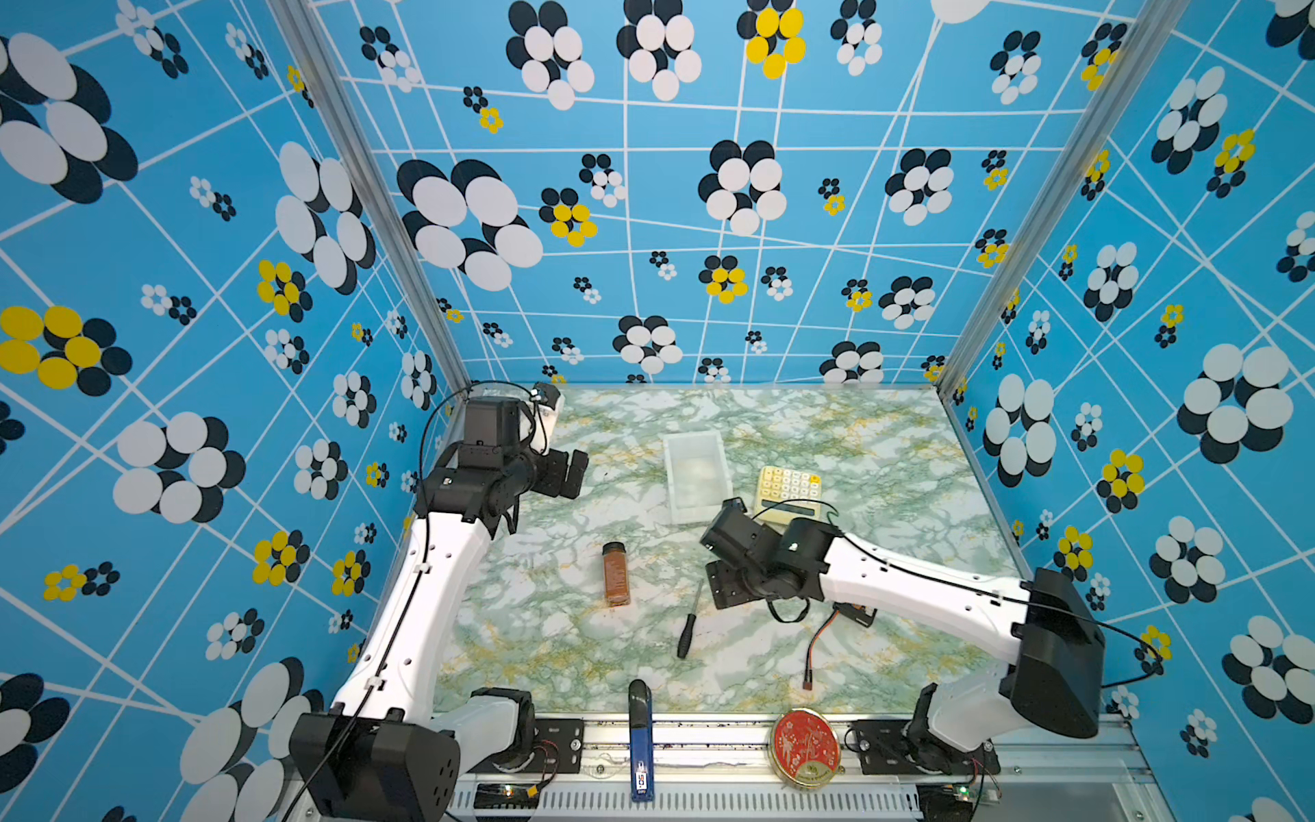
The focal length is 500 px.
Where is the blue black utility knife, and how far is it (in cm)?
(640, 696), 75.9 cm
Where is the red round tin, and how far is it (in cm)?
(806, 745), 71.8 cm
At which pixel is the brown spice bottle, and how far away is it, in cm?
(616, 559), 91.0 cm
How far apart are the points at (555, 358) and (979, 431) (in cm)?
99.0
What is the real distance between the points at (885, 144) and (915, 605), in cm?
75.5
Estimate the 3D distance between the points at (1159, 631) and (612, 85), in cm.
114.3
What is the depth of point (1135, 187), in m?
0.742
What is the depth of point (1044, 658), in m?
0.404
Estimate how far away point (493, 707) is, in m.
0.612
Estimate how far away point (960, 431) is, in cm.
119.2
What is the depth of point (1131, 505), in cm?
76.6
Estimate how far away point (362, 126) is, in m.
0.819
